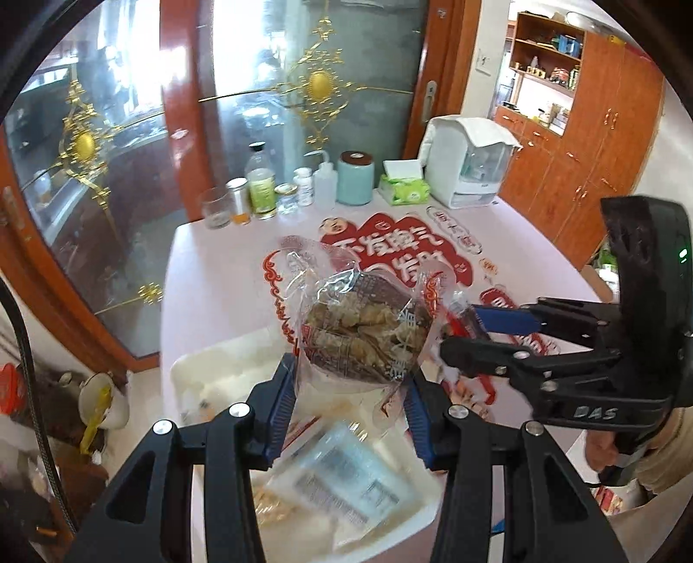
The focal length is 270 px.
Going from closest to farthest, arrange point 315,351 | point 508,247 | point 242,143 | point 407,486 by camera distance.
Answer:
point 315,351
point 407,486
point 242,143
point 508,247

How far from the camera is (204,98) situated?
1.411 feet

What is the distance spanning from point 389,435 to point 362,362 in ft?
0.877

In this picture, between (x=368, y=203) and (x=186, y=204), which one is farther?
(x=368, y=203)

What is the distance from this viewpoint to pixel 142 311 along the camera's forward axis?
81.5 centimetres

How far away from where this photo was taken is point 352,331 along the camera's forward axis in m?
0.101

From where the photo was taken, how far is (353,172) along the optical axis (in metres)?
0.643

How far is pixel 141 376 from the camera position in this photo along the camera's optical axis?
1.005 m

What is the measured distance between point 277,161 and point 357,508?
2.494 ft

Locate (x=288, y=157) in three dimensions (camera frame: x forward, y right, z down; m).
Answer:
(0.653, -0.156, -0.371)

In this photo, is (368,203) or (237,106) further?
(368,203)

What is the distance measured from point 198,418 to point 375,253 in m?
0.483

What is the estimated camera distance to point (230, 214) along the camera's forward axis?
614 mm

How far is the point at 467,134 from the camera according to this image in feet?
1.839

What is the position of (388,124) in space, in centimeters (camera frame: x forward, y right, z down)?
(68.5, 13.2, -51.4)

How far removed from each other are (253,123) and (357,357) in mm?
676

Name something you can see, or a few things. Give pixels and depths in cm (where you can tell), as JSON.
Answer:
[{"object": "glass", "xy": [215, 208]}, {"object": "white bin", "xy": [194, 373], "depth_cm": 32.7}, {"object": "teal canister", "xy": [354, 177], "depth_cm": 65.5}, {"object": "green tissue box", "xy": [405, 186], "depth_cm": 70.7}, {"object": "white appliance", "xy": [468, 164], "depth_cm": 65.4}]

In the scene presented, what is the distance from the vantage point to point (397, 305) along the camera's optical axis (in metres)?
0.102
